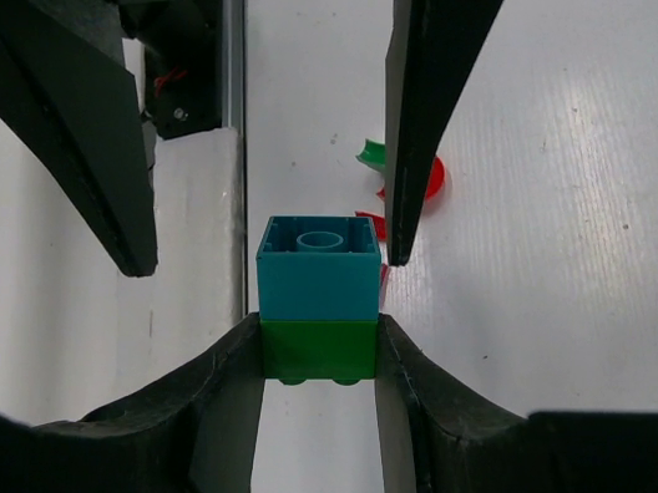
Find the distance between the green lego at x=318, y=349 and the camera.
13.3 cm
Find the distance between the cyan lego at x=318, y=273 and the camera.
12.4 cm
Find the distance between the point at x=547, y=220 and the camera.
32.6 cm
